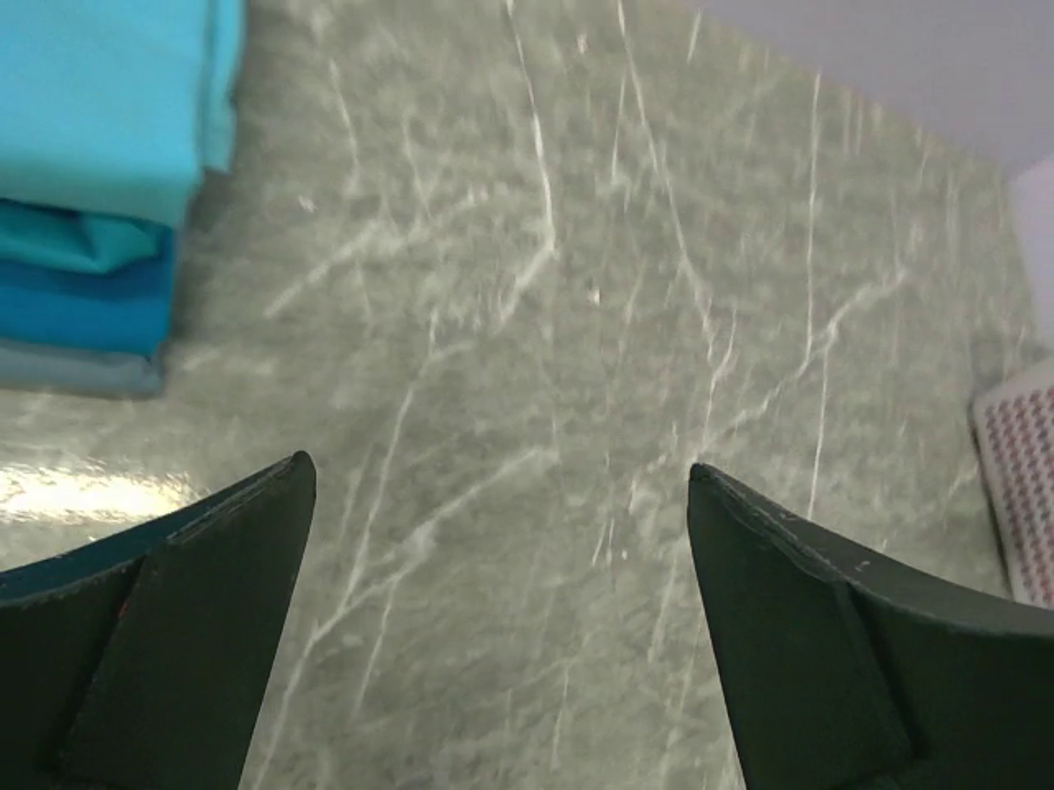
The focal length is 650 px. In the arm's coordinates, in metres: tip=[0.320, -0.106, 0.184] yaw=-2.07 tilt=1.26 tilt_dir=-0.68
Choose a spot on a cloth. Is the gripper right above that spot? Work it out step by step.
Cloth: pixel (116, 86)
Spot straight below the gripper: (329, 544)
Error right in the picture ≈ -0.104 m
Error up in the picture ≈ 0.126 m
Picture right, in the arm's axes = (cos(yaw), sin(yaw)) = (cos(-2.07), sin(-2.07)) = (-0.479, -0.878)
Picture up, in the arm's axes = (-sin(yaw), cos(yaw)) = (0.878, -0.479)
Move = error right · picture right + error up · picture up = -0.104 · (-0.479, -0.878) + 0.126 · (0.878, -0.479) = (0.160, 0.031) m
New position = tip + move = (0.320, -0.106) + (0.160, 0.031) = (0.480, -0.075) m
Length of the move = √(0.160² + 0.031²) = 0.163 m
Lined up (within 0.02 m)? 0.163 ≥ 0.02, so no
